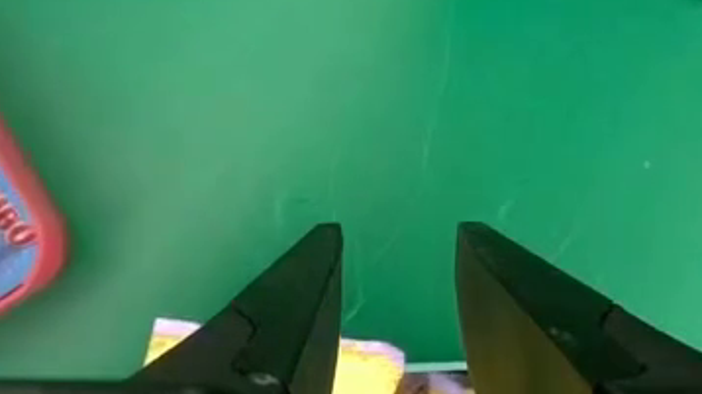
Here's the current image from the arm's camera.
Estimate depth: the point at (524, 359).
The camera sees the point at (524, 359) at a depth of 7.6 centimeters.
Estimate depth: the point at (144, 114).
The camera sees the point at (144, 114) at a depth of 26.1 centimeters.
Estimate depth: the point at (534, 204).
The camera sees the point at (534, 204) at a depth of 28.6 centimeters.
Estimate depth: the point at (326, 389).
The camera sees the point at (326, 389) at a depth of 8.5 centimeters.
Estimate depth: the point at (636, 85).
The camera sees the point at (636, 85) at a depth of 29.8 centimeters.
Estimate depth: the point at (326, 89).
The camera sees the point at (326, 89) at a depth of 27.5 centimeters.
